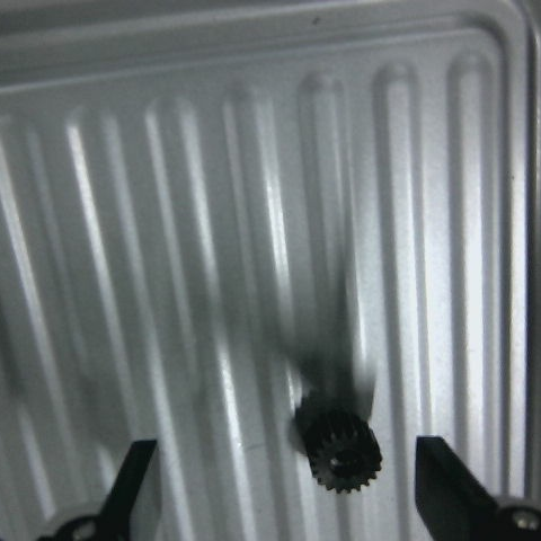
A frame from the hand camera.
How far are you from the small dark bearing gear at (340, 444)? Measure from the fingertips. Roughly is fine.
Around 0.02 m.

